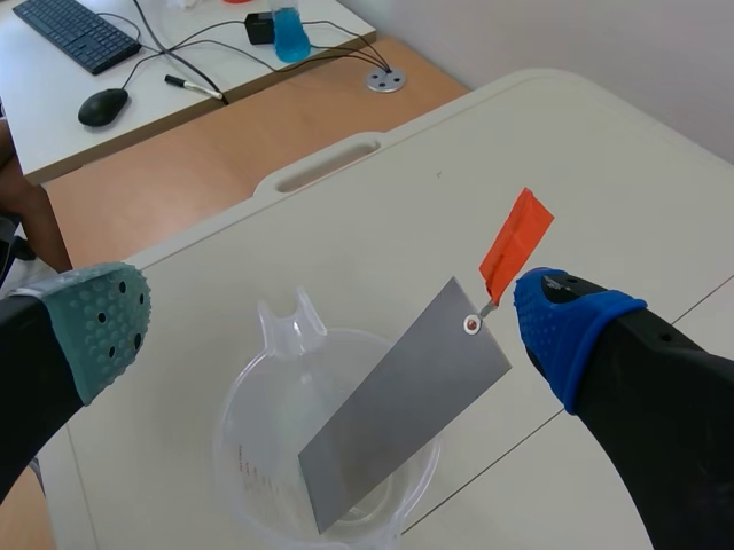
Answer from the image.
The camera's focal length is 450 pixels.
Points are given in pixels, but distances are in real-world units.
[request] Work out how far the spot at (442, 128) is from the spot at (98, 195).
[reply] 57.6 centimetres
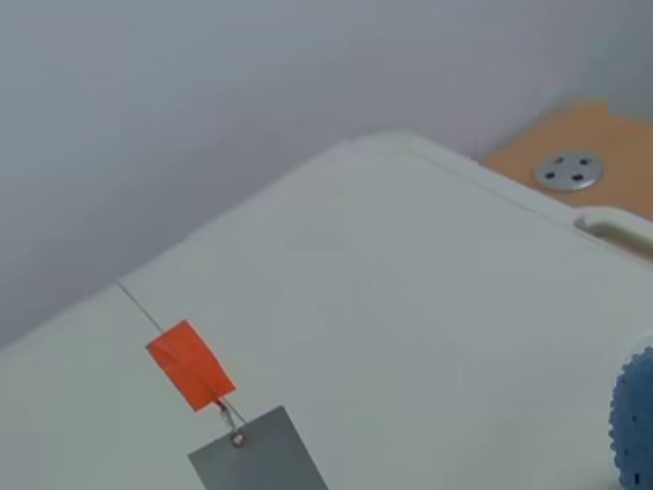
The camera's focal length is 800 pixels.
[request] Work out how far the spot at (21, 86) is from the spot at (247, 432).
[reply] 46.1 centimetres
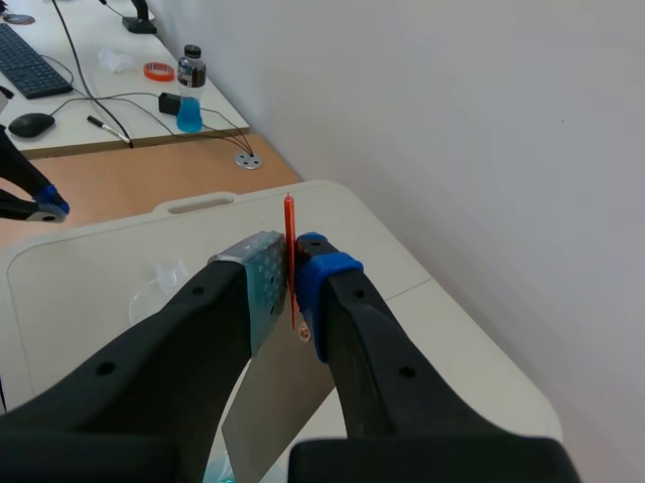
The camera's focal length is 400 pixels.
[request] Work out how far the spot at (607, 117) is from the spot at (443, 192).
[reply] 28.2 centimetres
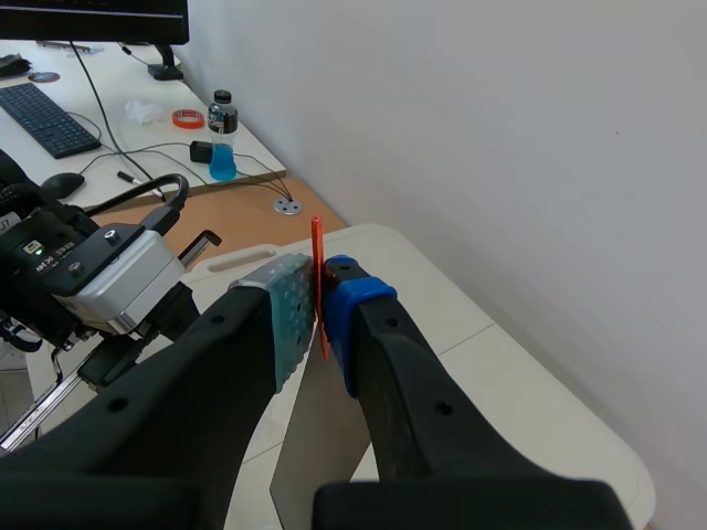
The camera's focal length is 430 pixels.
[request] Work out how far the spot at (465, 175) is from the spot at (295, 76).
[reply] 57.4 centimetres
